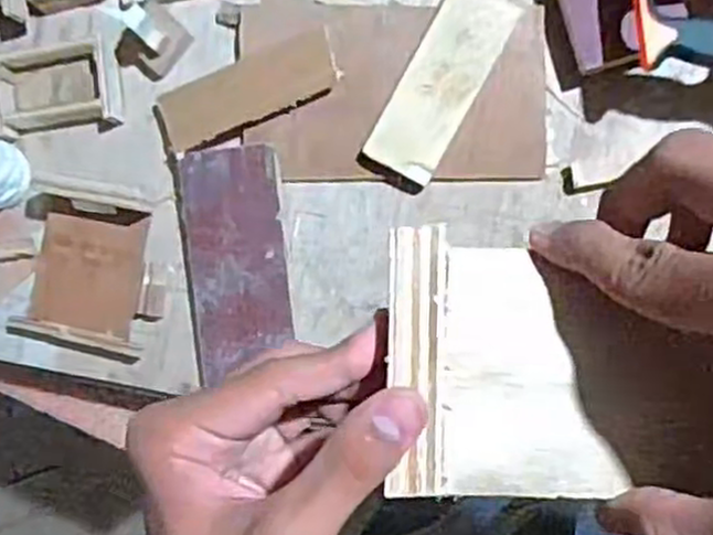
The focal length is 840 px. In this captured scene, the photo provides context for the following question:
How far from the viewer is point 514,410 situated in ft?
0.872

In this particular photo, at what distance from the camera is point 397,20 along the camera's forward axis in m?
0.737

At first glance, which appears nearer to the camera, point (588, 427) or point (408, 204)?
point (588, 427)

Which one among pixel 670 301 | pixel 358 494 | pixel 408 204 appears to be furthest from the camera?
pixel 408 204

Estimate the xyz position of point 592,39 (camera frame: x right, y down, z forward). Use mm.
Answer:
(195, -188, 707)

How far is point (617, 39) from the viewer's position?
27.77 inches

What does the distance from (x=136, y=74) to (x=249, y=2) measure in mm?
125

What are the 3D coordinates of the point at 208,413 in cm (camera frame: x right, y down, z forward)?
(-4.9, 4.9, 27.6)

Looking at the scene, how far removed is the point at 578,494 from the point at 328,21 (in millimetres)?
578

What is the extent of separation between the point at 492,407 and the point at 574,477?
0.033m

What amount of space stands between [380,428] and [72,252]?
590 mm

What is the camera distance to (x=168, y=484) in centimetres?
26.6

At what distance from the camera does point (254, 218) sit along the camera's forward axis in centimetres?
75.6

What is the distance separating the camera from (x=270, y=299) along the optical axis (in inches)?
30.05

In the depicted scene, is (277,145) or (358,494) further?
(277,145)

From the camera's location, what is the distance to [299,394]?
279 millimetres

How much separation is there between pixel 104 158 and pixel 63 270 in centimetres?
11.6

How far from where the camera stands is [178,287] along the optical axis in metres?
0.803

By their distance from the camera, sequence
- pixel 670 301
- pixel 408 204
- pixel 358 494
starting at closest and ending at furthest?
pixel 670 301 → pixel 358 494 → pixel 408 204

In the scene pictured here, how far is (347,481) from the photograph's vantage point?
25.3 centimetres

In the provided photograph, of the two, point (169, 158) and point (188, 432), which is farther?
point (169, 158)

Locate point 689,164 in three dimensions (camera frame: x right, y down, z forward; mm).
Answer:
(93, -28, 235)

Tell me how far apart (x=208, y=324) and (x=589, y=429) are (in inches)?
21.71
